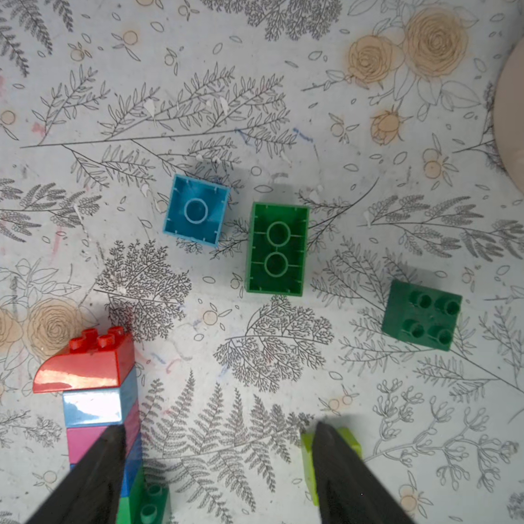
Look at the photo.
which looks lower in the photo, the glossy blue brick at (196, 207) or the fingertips the fingertips
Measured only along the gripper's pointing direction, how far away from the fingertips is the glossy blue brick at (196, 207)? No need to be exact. 4in
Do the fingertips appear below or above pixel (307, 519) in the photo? above
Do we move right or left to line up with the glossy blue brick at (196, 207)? left
